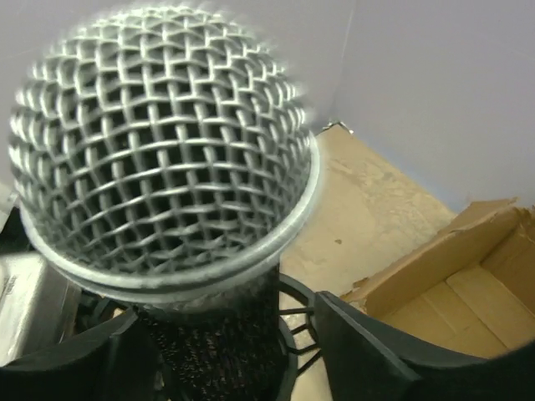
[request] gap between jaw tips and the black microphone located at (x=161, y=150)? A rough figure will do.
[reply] The black microphone located at (x=161, y=150) is 3 inches away.
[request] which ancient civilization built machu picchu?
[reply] machu picchu was built by the inca.
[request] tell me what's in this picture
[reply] a microphone with a silver mesh head is up close between dark gripper fingers, with an open cardboard box and pale walls behind it.
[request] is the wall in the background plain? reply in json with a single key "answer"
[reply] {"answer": "yes"}
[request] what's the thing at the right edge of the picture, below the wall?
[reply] it's an open cardboard box.
